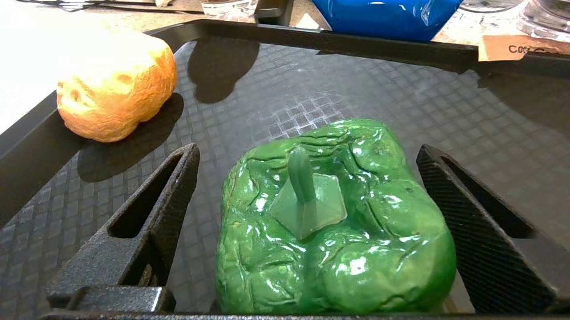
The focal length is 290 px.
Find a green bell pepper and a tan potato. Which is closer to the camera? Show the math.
Green bell pepper: at (398, 271), depth ≈ 6.9 cm
Tan potato: at (116, 90), depth ≈ 19.8 cm
Compare the depths: 6.9 < 19.8
Closer: green bell pepper
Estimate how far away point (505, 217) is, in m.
0.084
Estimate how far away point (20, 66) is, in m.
0.293
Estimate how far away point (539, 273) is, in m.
0.067
